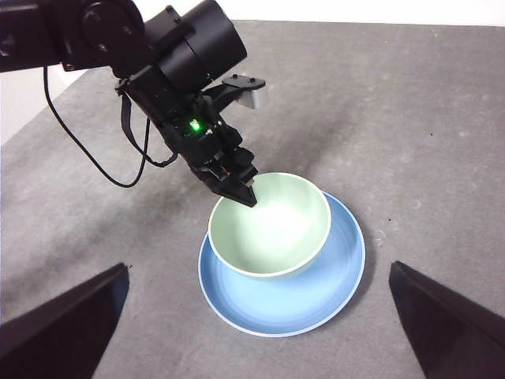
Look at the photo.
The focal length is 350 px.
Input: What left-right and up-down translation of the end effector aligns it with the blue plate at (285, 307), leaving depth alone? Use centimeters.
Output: 2.9 cm right / 19.8 cm down.
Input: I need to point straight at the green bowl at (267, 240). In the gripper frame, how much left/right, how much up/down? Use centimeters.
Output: 0.9 cm right / 13.6 cm down.
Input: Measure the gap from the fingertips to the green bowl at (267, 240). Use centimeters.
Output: 29.7 cm.
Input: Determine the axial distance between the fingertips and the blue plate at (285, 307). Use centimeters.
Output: 22.0 cm.
